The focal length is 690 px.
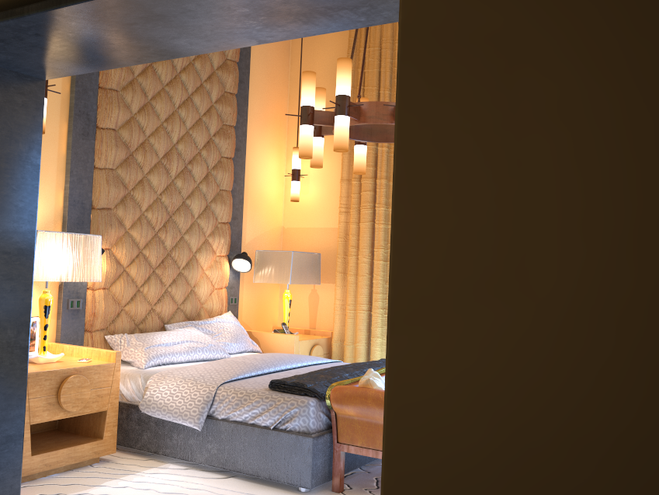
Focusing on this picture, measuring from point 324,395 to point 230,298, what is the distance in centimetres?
250

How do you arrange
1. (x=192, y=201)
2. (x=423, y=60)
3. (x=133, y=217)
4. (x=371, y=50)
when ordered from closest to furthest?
1. (x=423, y=60)
2. (x=133, y=217)
3. (x=192, y=201)
4. (x=371, y=50)

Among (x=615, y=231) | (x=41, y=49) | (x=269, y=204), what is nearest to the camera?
(x=615, y=231)

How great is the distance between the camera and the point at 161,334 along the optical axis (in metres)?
5.25

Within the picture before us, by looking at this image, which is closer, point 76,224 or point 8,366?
point 8,366

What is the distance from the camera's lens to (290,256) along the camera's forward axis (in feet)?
20.2

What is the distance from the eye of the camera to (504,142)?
935 mm

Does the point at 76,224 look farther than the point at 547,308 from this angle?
Yes

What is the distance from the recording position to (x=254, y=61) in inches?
261

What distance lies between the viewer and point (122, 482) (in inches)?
156

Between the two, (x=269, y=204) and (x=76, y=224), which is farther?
(x=269, y=204)

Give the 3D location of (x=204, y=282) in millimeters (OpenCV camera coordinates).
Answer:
(-1072, 300, 5952)

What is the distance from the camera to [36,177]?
3275 millimetres

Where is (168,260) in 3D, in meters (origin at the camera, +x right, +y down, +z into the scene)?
(-1.29, 0.11, 5.60)

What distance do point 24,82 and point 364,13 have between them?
1799 mm

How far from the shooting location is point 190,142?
18.9ft

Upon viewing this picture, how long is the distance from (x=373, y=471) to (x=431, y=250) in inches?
144

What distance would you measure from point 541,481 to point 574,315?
22 centimetres

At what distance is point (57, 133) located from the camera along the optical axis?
4.81 m

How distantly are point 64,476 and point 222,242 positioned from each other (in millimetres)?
2556

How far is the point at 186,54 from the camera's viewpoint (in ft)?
9.17

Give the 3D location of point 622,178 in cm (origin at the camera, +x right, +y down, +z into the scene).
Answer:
(37, -9, 85)

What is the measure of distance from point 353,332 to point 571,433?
18.0 ft
